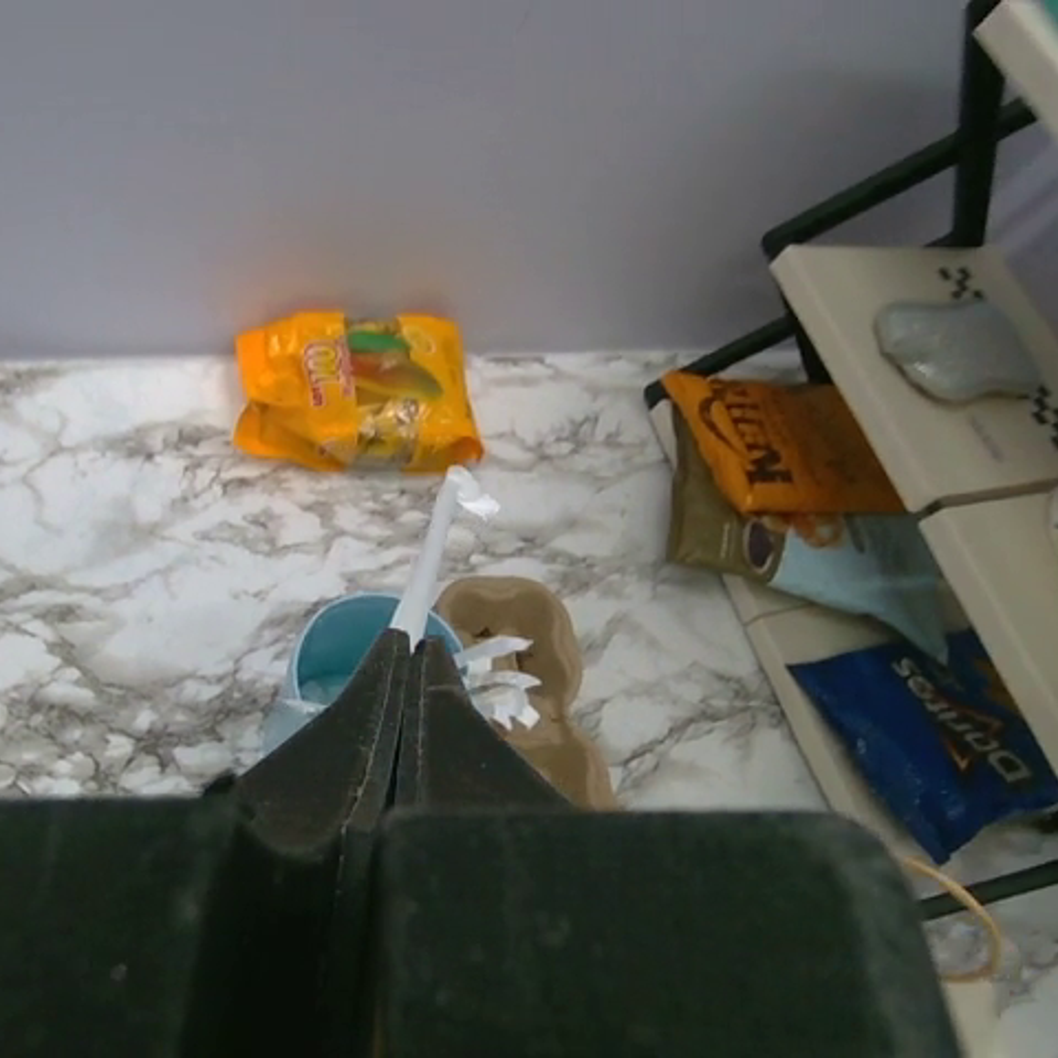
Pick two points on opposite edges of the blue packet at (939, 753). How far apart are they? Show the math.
True size ~ 16.9 cm
Endpoints: (879, 646), (981, 826)
Size in pixels = sqrt((981 - 879)**2 + (826 - 646)**2) = 207 px
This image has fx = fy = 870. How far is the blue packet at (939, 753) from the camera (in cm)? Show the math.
Depth = focal length * true size / size in pixels = 870 * 16.9 / 207 = 71.0 cm
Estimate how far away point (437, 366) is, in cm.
72.7
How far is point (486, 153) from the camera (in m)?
0.634
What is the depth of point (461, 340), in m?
0.822
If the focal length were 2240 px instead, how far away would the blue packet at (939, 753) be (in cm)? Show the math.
Depth = focal length * true size / size in pixels = 2240 * 16.9 / 207 = 182.9 cm
